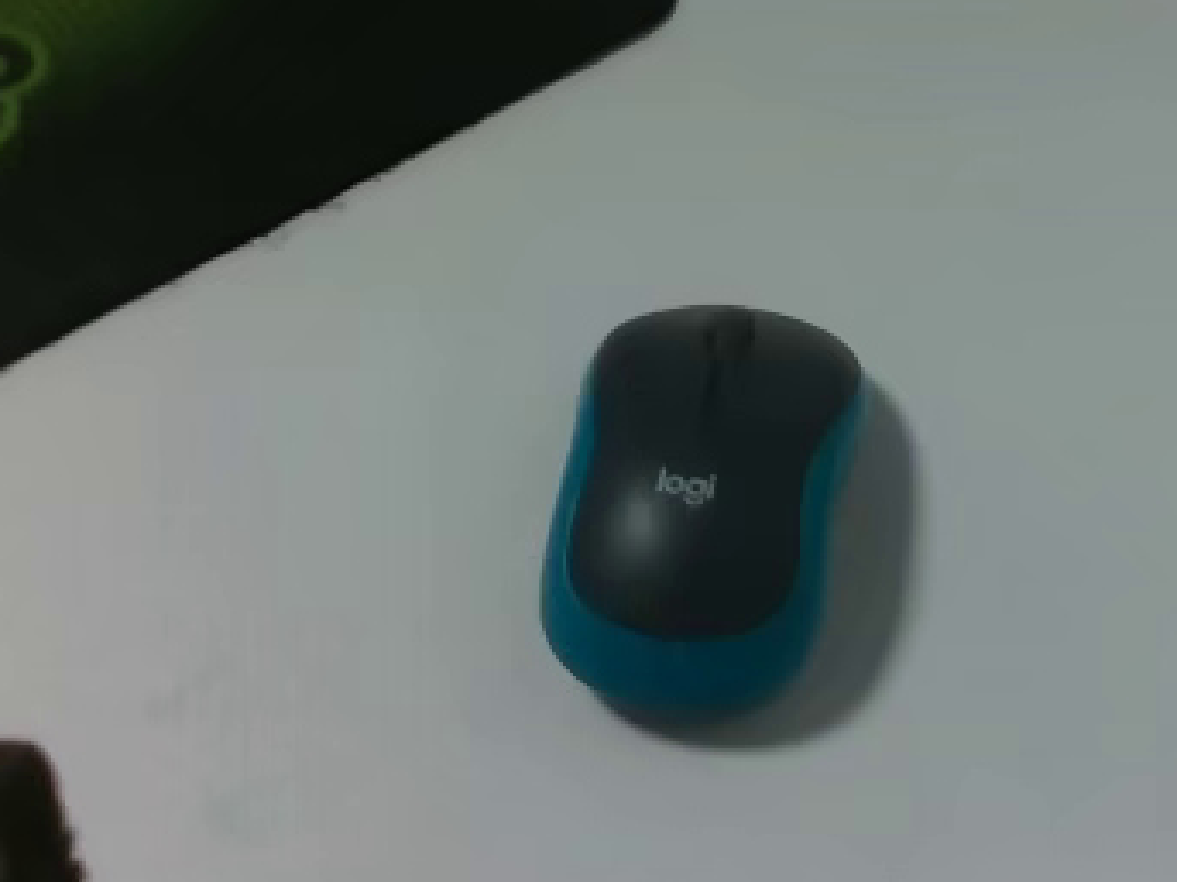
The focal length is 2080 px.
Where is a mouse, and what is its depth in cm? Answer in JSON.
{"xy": [718, 410], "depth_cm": 40.2}
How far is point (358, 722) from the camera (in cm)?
40.3
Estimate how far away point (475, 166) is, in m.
0.496
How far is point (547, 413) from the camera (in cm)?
45.0
